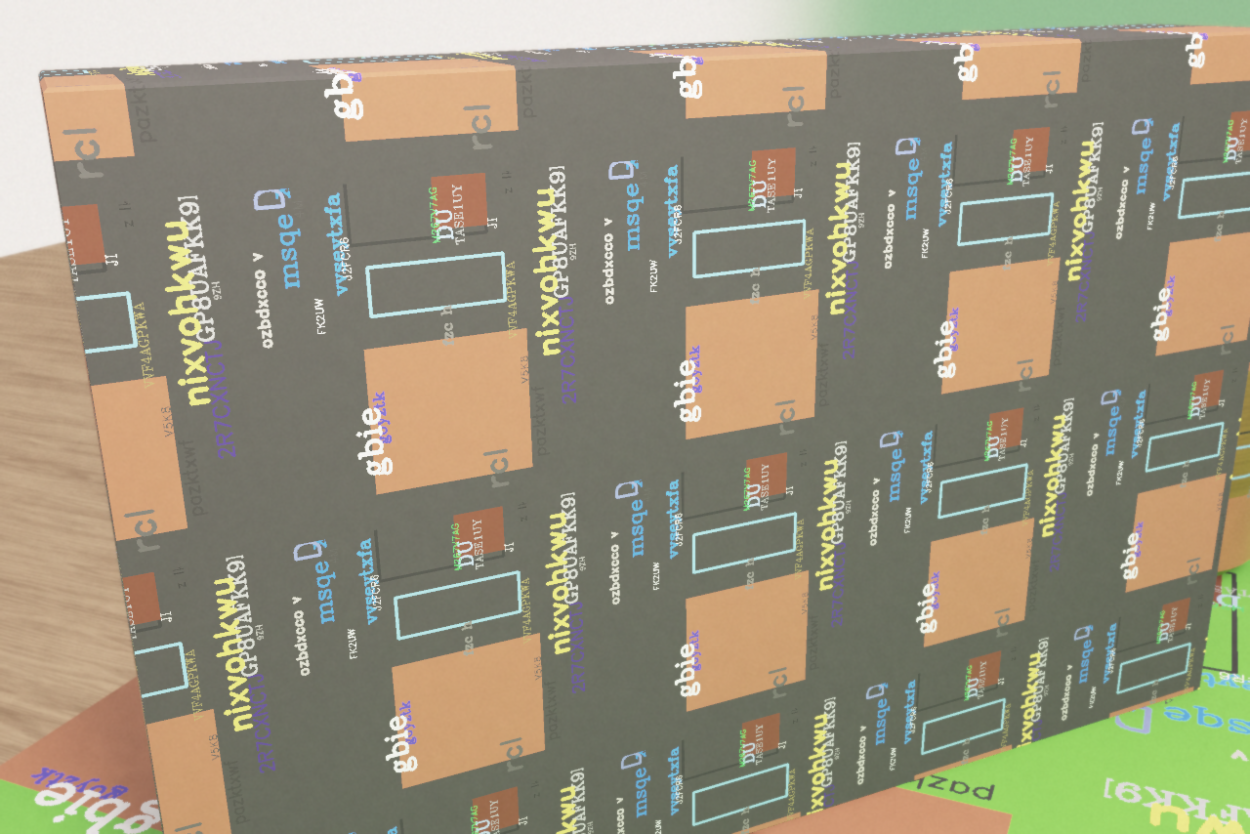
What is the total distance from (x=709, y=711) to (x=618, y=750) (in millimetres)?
25

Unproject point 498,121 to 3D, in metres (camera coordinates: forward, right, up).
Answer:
(0.250, -0.025, 0.058)

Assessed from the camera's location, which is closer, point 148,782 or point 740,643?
point 740,643

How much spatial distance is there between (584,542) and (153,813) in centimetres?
15.8

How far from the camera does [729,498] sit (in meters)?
0.301

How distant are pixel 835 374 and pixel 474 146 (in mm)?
105

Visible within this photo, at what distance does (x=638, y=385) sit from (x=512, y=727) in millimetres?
85

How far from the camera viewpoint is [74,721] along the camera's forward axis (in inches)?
15.49

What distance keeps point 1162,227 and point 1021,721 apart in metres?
0.145

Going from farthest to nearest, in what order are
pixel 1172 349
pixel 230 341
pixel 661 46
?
pixel 1172 349
pixel 661 46
pixel 230 341

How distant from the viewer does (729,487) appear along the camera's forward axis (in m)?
0.300

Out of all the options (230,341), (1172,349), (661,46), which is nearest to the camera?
(230,341)

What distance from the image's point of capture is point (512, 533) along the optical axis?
0.279m

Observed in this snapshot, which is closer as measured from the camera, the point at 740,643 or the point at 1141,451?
the point at 740,643

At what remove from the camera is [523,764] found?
0.299 meters

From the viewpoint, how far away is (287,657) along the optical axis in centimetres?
26.5

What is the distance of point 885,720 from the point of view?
0.344 metres

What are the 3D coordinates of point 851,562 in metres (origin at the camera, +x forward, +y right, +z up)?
(0.322, 0.058, -0.037)

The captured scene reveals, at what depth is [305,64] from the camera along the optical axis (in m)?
0.261

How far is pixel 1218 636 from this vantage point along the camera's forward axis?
1.415 feet

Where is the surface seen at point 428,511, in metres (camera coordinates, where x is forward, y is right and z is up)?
(0.269, -0.042, -0.020)

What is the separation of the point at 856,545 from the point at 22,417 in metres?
3.343

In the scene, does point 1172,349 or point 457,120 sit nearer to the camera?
point 457,120
